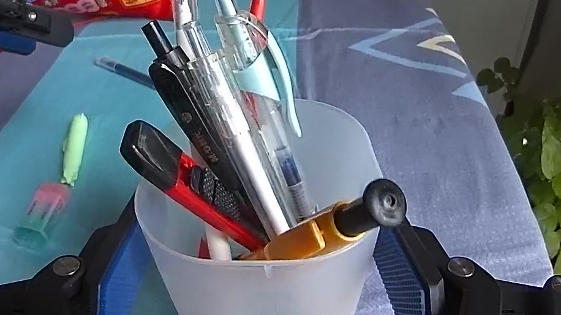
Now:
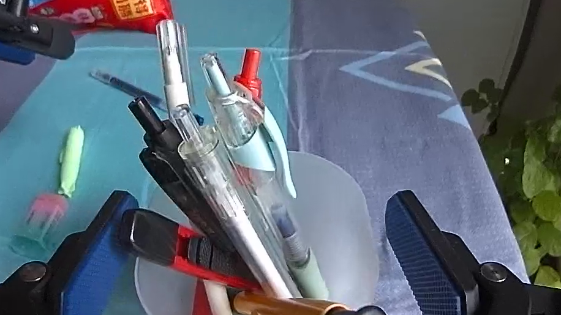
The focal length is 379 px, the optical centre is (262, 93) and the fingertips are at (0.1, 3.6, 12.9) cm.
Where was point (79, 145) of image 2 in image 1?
[82, 134]
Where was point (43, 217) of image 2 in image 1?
[44, 207]
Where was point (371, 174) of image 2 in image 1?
[384, 154]
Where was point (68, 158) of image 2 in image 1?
[72, 146]
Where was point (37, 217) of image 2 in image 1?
[39, 207]
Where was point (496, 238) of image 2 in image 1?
[516, 220]
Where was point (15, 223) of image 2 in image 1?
[18, 215]
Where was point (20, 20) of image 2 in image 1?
[16, 6]
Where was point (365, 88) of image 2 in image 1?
[377, 66]
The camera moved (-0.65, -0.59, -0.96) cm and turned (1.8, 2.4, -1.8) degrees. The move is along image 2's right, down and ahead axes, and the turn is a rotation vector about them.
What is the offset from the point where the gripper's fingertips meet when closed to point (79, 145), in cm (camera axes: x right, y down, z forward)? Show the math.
Match in image 1: (82, 134)
Lens distortion: too large to triangulate
Estimated depth ≈ 25.6 cm
Right of the camera ≈ -13.6 cm
Down from the camera ≈ 3.9 cm
From the fingertips = (right, down, depth) - fingertips = (-13.6, 3.9, 25.6) - (0.1, 3.6, 12.9) = (-13.7, 0.3, 12.7) cm
Is that point where the fingertips would close? no
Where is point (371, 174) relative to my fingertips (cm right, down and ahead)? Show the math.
Match in image 1: (384, 154)
Lens distortion: small
With the camera's turn undone = (384, 154) rotated by (-1.8, -2.4, 1.8) degrees = (365, 169)
Shift in x = 365 - 371 = -6 px, too small to triangulate
Estimated depth ≈ 24.4 cm
Right of the camera ≈ 7.3 cm
Down from the camera ≈ 5.5 cm
From the fingertips = (right, down, depth) - fingertips = (7.3, 5.5, 24.4) - (0.1, 3.6, 12.9) = (7.2, 1.9, 11.5) cm
Is that point where the fingertips would close? no
